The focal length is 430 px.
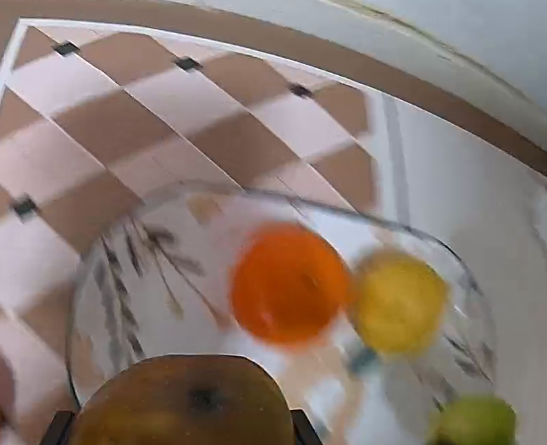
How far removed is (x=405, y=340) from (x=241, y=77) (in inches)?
7.85

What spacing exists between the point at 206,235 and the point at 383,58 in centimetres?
23.8

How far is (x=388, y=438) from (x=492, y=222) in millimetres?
219

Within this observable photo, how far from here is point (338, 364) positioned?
239mm

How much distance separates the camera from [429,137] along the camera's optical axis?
0.35 m

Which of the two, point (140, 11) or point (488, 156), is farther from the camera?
point (488, 156)

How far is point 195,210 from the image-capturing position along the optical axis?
0.22 metres

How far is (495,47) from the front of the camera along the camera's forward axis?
323mm

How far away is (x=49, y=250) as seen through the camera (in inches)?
7.94

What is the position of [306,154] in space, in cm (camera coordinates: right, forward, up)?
(2.3, 28.5, 4.6)

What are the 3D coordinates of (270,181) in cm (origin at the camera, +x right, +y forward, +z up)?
(-0.2, 26.7, 2.6)

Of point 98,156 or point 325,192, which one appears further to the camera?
point 325,192

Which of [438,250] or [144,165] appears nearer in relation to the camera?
[144,165]

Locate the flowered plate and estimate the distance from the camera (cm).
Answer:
(120, 267), 19.7 cm

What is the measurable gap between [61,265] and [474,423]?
0.759ft

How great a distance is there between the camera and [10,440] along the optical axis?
0.16 m

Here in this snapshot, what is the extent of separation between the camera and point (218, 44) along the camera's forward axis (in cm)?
28.9

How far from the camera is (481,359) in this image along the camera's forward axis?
26.7 centimetres
